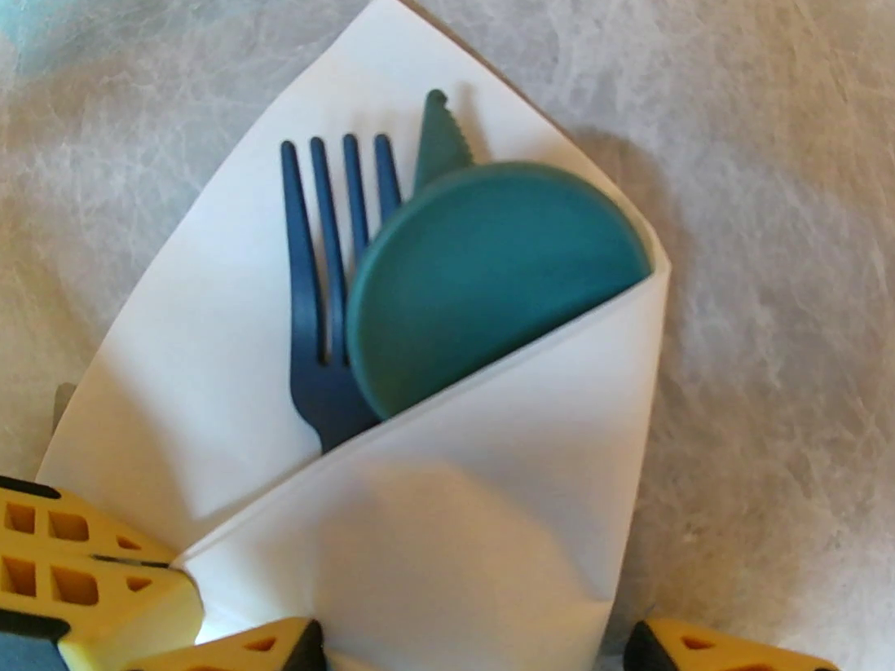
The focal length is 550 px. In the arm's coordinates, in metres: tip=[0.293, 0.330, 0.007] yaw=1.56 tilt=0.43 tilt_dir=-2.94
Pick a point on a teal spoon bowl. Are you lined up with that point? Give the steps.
Teal spoon bowl: pixel (495, 255)
Where the gripper would land: (482, 633)
Gap right in the picture ≈ 0.003 m
Gap up in the picture ≈ 0.064 m
Picture right, in the arm's axes = (cos(yaw), sin(yaw)) = (cos(1.56), sin(1.56)) = (0.011, 1.000)
Picture up, in the arm's axes = (-sin(yaw), cos(yaw)) = (-1.000, 0.011)
Move = gap right × picture right + gap up × picture up = 0.003 × (0.011, 1.000) + 0.064 × (-1.000, 0.011) = (-0.064, 0.004) m
Target = tip + move = (0.293, 0.330) + (-0.064, 0.004) = (0.229, 0.334) m
Distance to move = √((-0.064)² + 0.004²) = 0.064 m
Lined up (within 0.02 m)? 0.064 ≥ 0.02, so no
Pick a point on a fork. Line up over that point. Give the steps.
Fork: pixel (325, 391)
Where the gripper would land: (482, 633)
Gap right in the picture ≈ -0.026 m
Gap up in the picture ≈ 0.045 m
Picture right, in the arm's axes = (cos(yaw), sin(yaw)) = (cos(1.56), sin(1.56)) = (0.011, 1.000)
Picture up, in the arm's axes = (-sin(yaw), cos(yaw)) = (-1.000, 0.011)
Move = gap right × picture right + gap up × picture up = -0.026 × (0.011, 1.000) + 0.045 × (-1.000, 0.011) = (-0.045, -0.026) m
Target = tip + move = (0.293, 0.330) + (-0.045, -0.026) = (0.248, 0.304) m
Distance to move = √((-0.045)² + (-0.026)²) = 0.052 m
Already lined up (within 0.02 m)? 0.052 ≥ 0.02, so no
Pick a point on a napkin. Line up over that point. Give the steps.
Napkin: pixel (451, 545)
Where the gripper would land: (482, 633)
Gap right in the picture ≈ -0.003 m
Gap up in the picture ≈ 0.023 m
Picture right, in the arm's axes = (cos(yaw), sin(yaw)) = (cos(1.56), sin(1.56)) = (0.011, 1.000)
Picture up, in the arm's axes = (-sin(yaw), cos(yaw)) = (-1.000, 0.011)
Move = gap right × picture right + gap up × picture up = -0.003 × (0.011, 1.000) + 0.023 × (-1.000, 0.011) = (-0.023, -0.003) m
Target = tip + move = (0.293, 0.330) + (-0.023, -0.003) = (0.270, 0.327) m
Distance to move = √((-0.023)² + (-0.003)²) = 0.023 m
Already lined up (within 0.02 m)? 0.023 ≥ 0.02, so no
